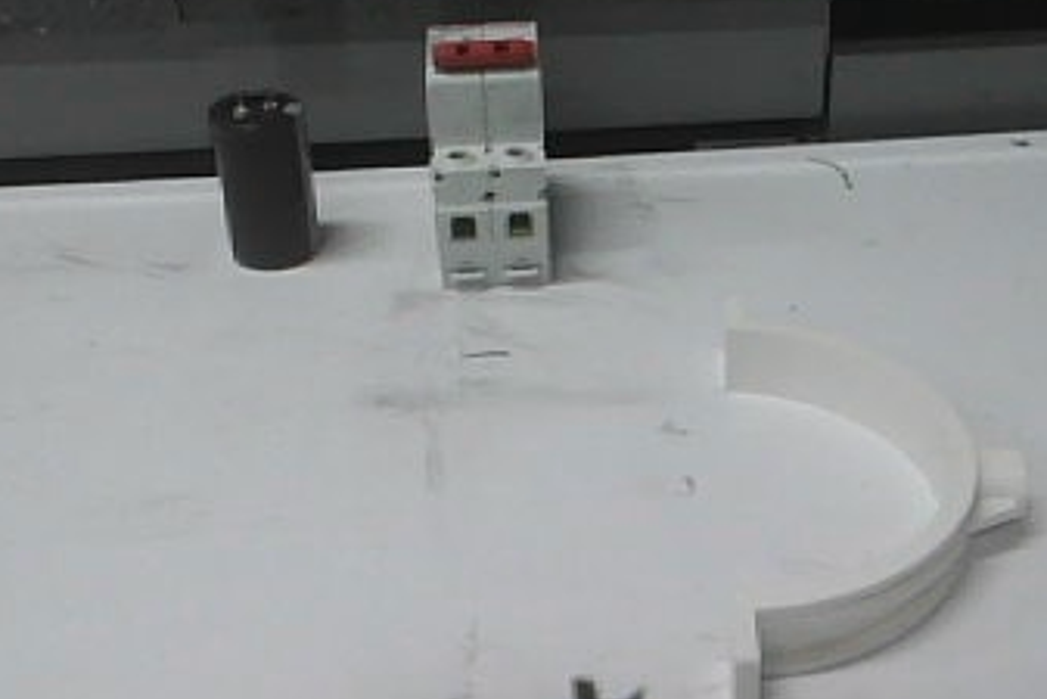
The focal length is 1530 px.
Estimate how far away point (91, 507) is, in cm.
40.0
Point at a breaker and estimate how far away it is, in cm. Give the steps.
Position in the image: (483, 69)
Edge pixels: (432, 158), (541, 152)
Size in pixels = √((541 - 432)² + (158 - 152)²) = 109 px
True size ≈ 3.3 cm
Depth = focal length · true size / size in pixels = 1530 · 3.3 / 109 = 46.3 cm
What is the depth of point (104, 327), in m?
0.477
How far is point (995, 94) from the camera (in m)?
0.564
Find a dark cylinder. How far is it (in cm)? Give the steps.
Position in the image: (256, 125)
Edge pixels: (253, 94), (276, 267)
Size in pixels = √((276 - 253)² + (267 - 94)²) = 175 px
True size ≈ 5.5 cm
Depth = focal length · true size / size in pixels = 1530 · 5.5 / 175 = 48.1 cm
